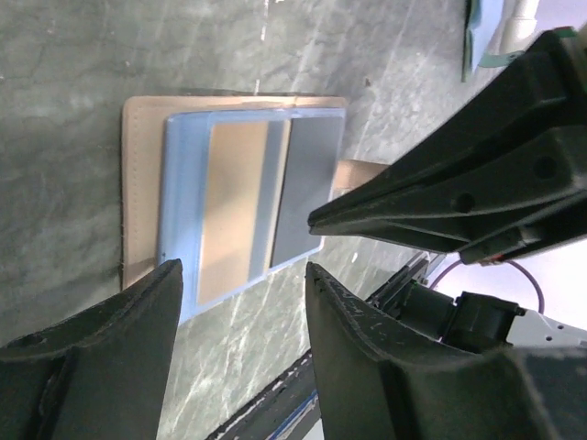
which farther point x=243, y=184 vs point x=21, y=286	point x=243, y=184
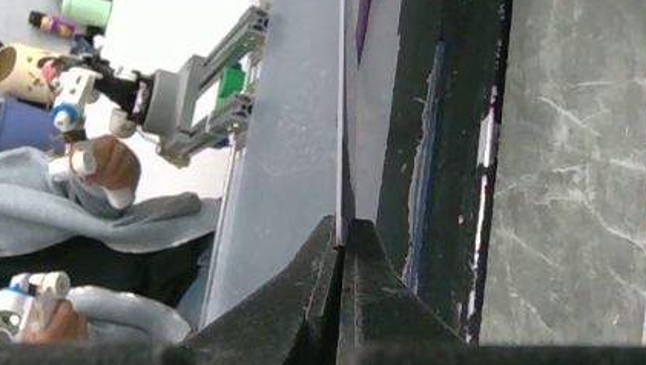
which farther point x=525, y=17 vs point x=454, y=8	point x=454, y=8
